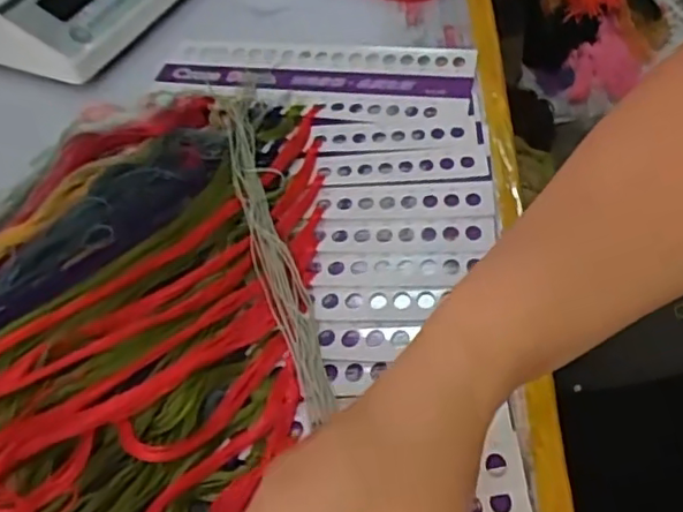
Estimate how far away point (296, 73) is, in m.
0.53
